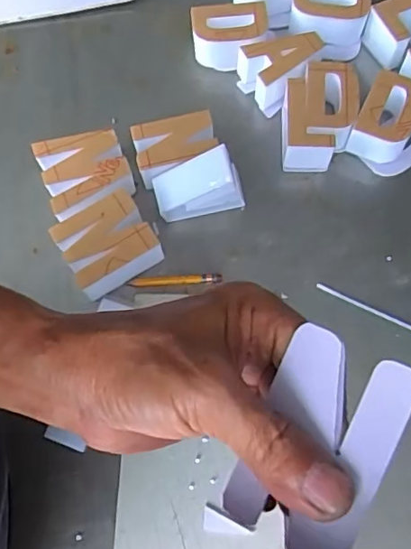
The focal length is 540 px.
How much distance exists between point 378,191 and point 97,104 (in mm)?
329

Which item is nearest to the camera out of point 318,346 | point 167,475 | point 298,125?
point 318,346

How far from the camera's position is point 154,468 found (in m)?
0.48

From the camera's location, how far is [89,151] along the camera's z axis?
0.53m

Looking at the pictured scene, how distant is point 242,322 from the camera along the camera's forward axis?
226mm

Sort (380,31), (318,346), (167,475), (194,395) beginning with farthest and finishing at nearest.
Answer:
(380,31)
(167,475)
(318,346)
(194,395)

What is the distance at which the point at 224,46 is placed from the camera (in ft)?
1.88

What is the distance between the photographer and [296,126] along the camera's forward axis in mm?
527

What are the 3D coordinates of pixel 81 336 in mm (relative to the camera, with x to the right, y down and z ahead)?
(-50, 24, 219)

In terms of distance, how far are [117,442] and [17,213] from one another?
434mm

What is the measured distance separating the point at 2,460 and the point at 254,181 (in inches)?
13.76

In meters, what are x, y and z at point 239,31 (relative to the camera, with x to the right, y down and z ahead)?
(0.036, -0.262, 0.567)

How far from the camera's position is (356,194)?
1.845 ft

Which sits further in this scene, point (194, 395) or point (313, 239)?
point (313, 239)

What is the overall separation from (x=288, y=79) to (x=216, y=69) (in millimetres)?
98

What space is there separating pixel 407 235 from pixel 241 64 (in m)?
0.26

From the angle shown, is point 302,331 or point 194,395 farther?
point 302,331

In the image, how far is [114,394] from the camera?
0.679 ft

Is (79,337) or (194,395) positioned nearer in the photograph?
(194,395)

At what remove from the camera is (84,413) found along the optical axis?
0.22m

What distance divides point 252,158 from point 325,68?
0.402 ft

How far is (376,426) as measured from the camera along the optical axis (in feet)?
0.66

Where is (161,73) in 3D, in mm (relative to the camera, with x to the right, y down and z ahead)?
(-51, -235, 620)
